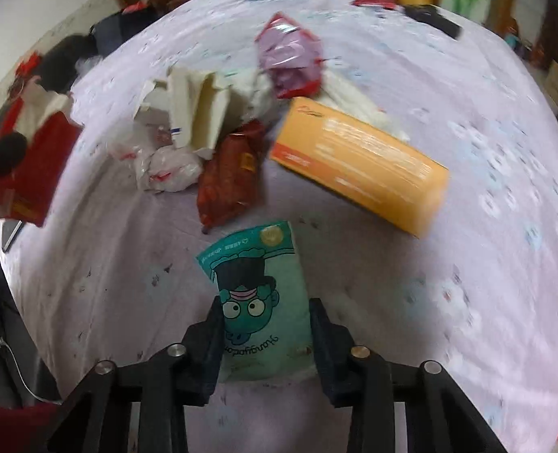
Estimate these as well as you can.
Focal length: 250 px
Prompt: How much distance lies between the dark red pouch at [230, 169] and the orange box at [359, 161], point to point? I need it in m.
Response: Roughly 0.072 metres.

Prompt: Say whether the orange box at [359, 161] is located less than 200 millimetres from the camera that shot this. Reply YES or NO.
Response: YES

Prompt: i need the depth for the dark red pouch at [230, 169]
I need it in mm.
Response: Depth: 139 millimetres.

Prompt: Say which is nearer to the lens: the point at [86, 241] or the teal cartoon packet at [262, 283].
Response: That would be the teal cartoon packet at [262, 283].

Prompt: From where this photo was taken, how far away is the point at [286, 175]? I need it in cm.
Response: The depth is 16.0 centimetres.

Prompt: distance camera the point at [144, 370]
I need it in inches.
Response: I'd say 2.5 inches.

